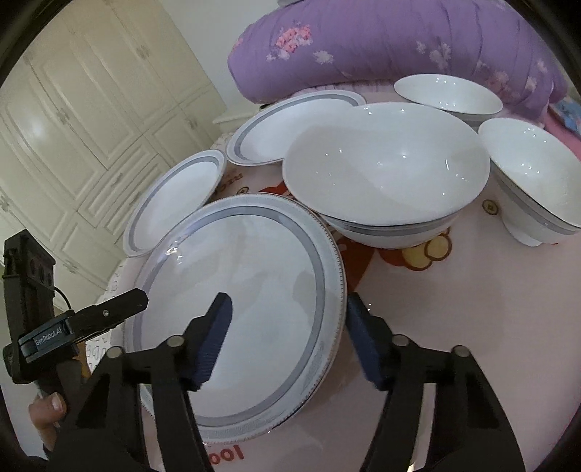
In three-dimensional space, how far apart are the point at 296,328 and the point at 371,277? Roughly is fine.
around 60 mm
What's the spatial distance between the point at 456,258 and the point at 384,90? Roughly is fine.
around 564 mm
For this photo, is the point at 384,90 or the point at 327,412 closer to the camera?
the point at 327,412
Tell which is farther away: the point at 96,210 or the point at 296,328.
the point at 96,210
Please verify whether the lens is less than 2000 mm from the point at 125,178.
yep
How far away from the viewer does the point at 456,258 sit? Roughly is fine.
around 121 mm
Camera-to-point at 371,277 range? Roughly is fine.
around 142 mm
